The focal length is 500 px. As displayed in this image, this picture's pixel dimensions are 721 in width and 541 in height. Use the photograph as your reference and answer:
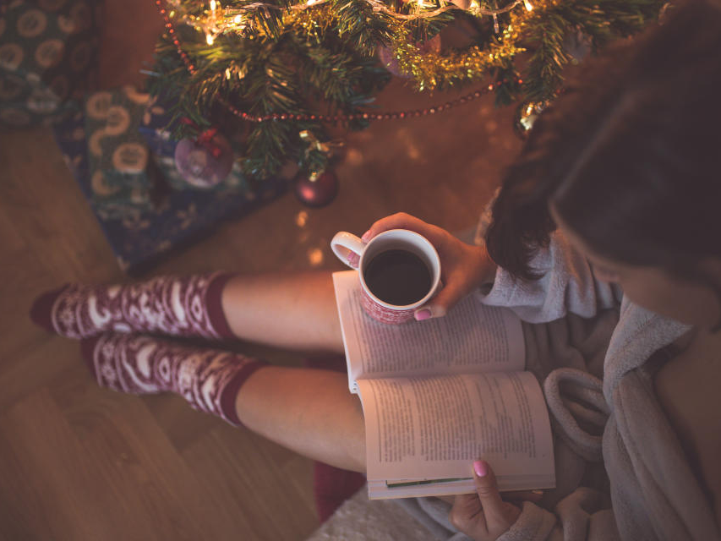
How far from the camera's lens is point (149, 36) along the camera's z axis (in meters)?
1.16

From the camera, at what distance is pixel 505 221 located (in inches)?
21.1

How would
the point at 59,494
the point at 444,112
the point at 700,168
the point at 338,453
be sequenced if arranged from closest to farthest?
the point at 700,168
the point at 338,453
the point at 59,494
the point at 444,112

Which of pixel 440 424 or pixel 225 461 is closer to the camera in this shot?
pixel 440 424

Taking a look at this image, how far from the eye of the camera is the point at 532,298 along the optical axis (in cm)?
70

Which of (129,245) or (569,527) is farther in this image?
(129,245)

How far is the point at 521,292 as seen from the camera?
0.69 m

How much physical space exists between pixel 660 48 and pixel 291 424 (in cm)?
66

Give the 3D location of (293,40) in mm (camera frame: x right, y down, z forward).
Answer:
(-88, -304, 670)

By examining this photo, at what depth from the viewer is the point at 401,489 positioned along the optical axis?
0.66 metres

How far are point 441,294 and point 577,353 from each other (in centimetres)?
25

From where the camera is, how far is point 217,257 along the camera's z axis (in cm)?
109

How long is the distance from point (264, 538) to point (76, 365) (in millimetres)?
507

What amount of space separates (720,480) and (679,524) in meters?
0.06

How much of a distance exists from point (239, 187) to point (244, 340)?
1.04 ft

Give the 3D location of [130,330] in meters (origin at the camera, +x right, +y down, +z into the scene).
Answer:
(-0.45, 0.12, 1.00)

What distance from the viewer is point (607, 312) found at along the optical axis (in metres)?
0.74

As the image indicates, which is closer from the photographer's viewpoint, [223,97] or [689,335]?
[689,335]

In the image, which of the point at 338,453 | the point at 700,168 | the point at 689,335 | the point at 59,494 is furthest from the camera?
the point at 59,494

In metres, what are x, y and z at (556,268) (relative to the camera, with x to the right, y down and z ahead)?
(0.26, 0.00, 0.67)

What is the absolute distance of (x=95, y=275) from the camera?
3.53ft

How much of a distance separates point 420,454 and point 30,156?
1056 mm

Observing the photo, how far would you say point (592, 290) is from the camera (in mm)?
693
